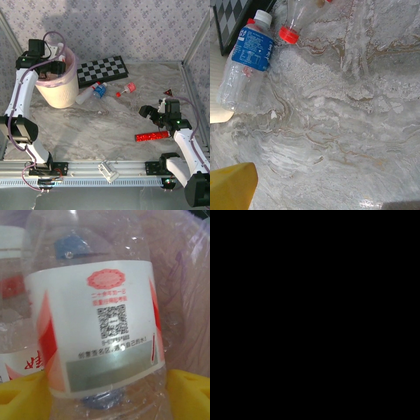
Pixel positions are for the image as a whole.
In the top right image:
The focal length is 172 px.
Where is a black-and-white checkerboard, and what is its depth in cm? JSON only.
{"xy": [229, 17], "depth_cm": 41.1}
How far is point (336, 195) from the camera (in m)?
0.244
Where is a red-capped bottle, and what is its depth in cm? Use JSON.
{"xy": [297, 17], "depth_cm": 28.0}
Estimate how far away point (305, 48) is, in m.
0.298
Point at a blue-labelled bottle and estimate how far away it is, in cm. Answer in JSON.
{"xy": [246, 61], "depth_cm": 32.5}
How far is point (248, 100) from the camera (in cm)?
36.5
